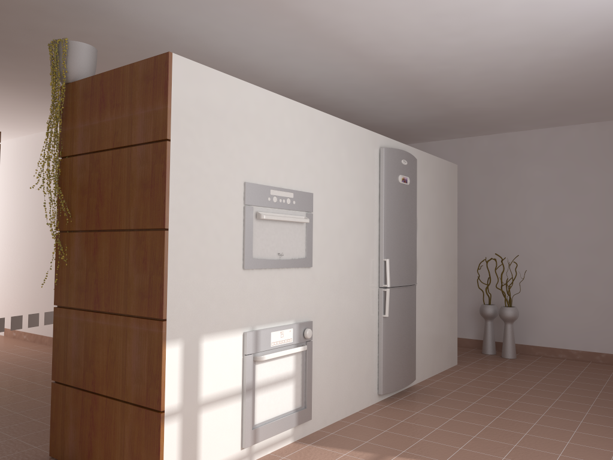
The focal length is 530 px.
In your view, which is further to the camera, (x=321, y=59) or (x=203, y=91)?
(x=321, y=59)

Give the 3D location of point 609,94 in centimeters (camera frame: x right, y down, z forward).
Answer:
(262, -117, 460)

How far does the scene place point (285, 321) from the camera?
9.98 feet

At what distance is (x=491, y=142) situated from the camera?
20.4ft

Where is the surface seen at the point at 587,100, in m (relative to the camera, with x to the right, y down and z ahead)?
(2.53, -1.17, 4.79)

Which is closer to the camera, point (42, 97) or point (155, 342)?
point (155, 342)

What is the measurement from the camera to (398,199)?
412 cm

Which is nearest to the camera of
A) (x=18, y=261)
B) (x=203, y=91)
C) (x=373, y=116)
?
(x=203, y=91)

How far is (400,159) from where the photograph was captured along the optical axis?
4.15 meters

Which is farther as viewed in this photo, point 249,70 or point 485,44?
point 249,70

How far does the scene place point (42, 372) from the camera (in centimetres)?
473

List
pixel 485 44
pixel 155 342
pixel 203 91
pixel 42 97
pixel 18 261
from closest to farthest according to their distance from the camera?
pixel 155 342
pixel 203 91
pixel 485 44
pixel 42 97
pixel 18 261

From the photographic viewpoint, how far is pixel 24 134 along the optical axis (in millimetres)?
6499

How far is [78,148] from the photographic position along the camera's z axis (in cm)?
278

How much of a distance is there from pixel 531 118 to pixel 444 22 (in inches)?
106

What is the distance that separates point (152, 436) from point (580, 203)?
16.5ft

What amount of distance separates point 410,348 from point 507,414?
0.88 metres

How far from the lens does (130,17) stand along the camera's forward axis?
10.4 ft

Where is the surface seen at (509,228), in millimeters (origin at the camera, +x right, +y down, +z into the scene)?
(2311, -17, 6054)

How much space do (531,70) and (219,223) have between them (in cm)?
282

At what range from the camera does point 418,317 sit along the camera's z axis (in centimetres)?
454

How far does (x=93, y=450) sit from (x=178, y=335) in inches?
30.7

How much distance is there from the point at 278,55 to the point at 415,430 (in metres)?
2.68
